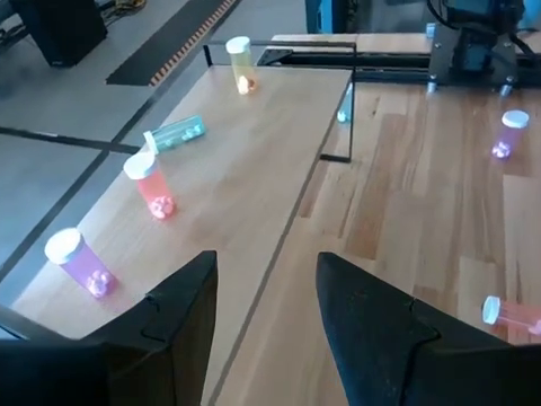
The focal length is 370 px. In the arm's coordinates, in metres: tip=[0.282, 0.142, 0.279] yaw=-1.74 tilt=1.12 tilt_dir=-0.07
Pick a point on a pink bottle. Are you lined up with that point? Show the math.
Pink bottle: pixel (141, 168)
Going straight down, the gripper lands: below the image
Offset right in the image ≈ -0.110 m
Offset up in the image ≈ 0.166 m
Image right, in the arm's axes = (cos(yaw), sin(yaw)) = (cos(-1.74), sin(-1.74)) = (-0.168, -0.986)
Image up, in the arm's axes = (-sin(yaw), cos(yaw)) = (0.986, -0.168)
Move = offset right * image right + offset up * image up = -0.110 * (-0.168, -0.986) + 0.166 * (0.986, -0.168) = (0.182, 0.081) m
Target = tip + move = (0.282, 0.142) + (0.182, 0.081) = (0.464, 0.223) m
Length of the move = sqrt(0.182^2 + 0.081^2) = 0.199 m
Lined up (within 0.02 m)? 0.199 >= 0.02, so no
